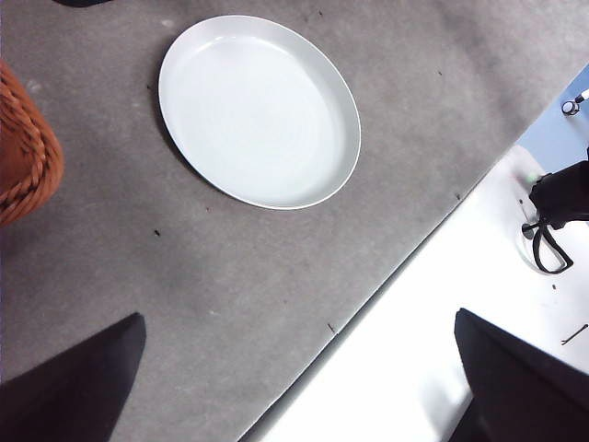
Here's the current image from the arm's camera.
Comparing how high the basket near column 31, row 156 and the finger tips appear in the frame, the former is higher.
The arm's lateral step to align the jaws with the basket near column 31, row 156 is 15 cm to the left.
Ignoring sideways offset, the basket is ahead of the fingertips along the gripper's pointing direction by 13 cm.
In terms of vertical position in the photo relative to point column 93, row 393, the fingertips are further up.
